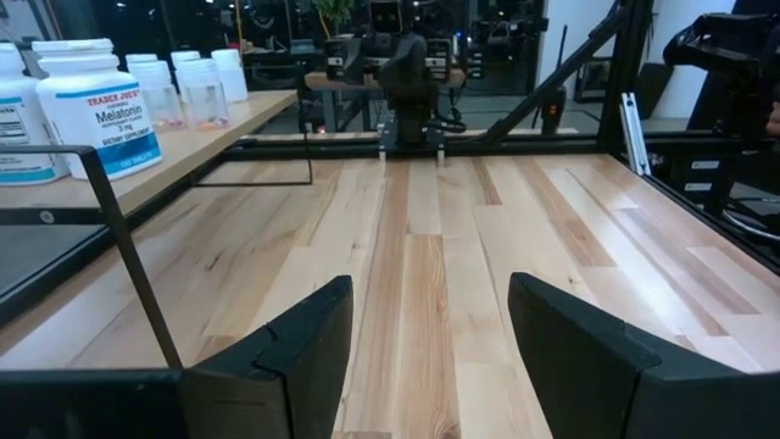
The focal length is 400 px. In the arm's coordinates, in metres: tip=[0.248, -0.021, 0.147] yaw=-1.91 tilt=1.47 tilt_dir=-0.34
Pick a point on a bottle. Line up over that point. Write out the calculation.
Bottle: pixel (90, 98)
Going straight down, the gripper lands: below the picture
Gap right in the picture ~ -0.198 m
Gap up in the picture ~ 0.158 m
Picture right, in the arm's axes = (cos(yaw), sin(yaw)) = (cos(-1.91), sin(-1.91)) = (-0.333, -0.943)
Picture up, in the arm's axes = (-sin(yaw), cos(yaw)) = (0.943, -0.333)
Move = gap right * picture right + gap up * picture up = -0.198 * (-0.333, -0.943) + 0.158 * (0.943, -0.333) = (0.215, 0.134) m
Goal = tip + move = (0.248, -0.021) + (0.215, 0.134) = (0.463, 0.113) m
Distance to move = sqrt(0.215**2 + 0.134**2) = 0.253 m
Lined up before moving (within 0.02 m)? 0.253 >= 0.02, so no
